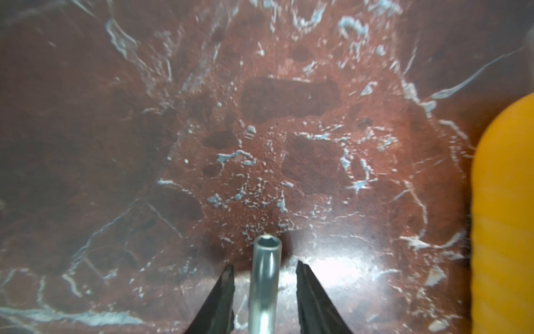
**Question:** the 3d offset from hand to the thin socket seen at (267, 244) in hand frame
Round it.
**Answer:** 0 centimeters to the right, 1 centimeter up, 1 centimeter forward

